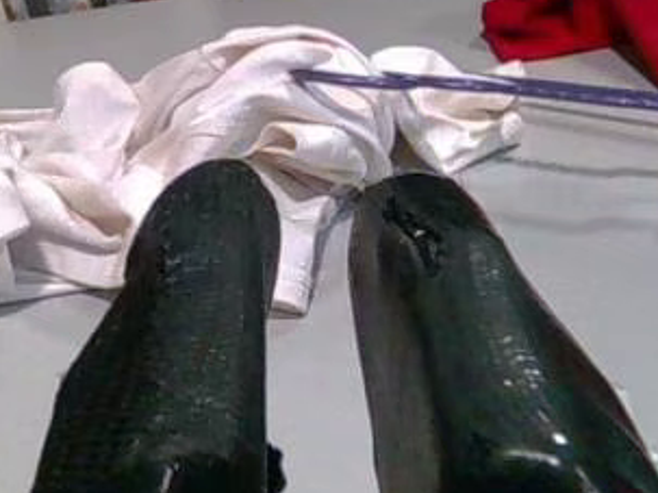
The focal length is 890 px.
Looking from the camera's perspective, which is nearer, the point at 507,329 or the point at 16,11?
the point at 507,329

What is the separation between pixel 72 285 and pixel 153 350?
0.315 m

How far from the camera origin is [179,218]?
0.273 feet

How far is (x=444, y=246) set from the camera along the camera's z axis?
0.263 ft

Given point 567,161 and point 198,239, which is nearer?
point 198,239

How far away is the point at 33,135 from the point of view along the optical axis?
428 mm

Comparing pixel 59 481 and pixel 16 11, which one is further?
pixel 16 11

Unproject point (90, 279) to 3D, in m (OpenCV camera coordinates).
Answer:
(-0.098, 0.013, 0.357)

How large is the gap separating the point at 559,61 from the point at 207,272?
1.686 ft

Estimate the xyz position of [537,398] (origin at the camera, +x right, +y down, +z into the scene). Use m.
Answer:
(0.014, 0.010, 0.065)

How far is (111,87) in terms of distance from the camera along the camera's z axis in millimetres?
424

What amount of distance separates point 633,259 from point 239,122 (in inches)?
6.20

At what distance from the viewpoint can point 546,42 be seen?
0.573 m

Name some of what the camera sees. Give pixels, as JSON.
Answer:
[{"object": "hanger", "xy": [574, 96]}]

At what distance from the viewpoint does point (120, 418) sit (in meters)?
0.061

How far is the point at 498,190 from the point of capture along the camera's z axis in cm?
40.3

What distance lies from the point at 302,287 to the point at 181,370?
0.266 metres

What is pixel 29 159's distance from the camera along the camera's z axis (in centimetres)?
40.3
